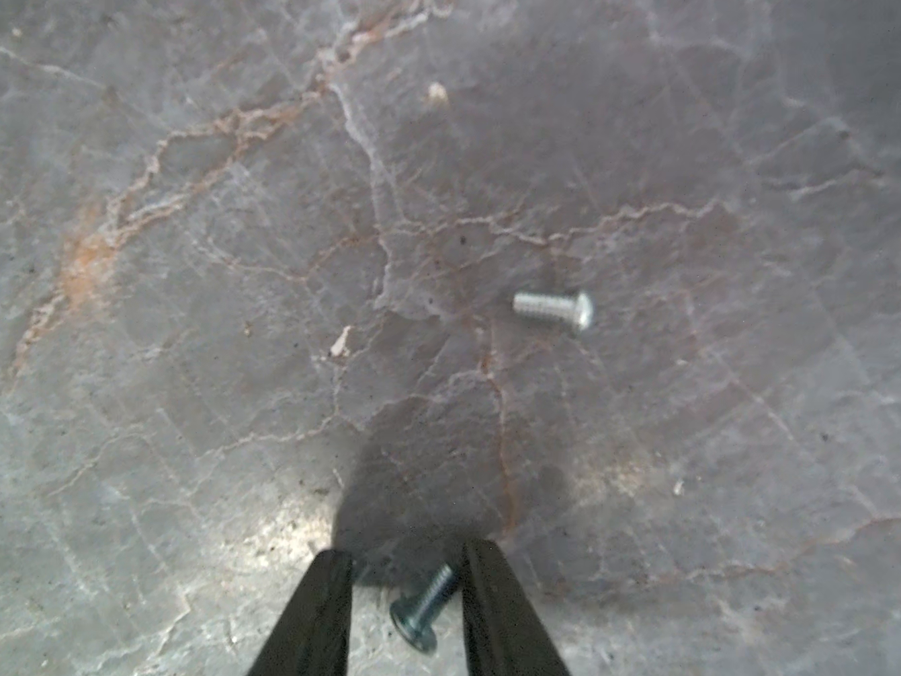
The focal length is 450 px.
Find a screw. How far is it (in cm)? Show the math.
Position in the image: (543, 307)
Edge pixels: (515, 311), (593, 311)
Span in the image = 593 - 515 = 78 px
True span ~ 1.4 cm
Depth = focal length * true span / span in the image = 450 * 1.4 / 78 = 8.1 cm
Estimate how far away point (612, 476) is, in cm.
9.3
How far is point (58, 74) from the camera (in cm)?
9.0
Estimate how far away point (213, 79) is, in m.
0.09
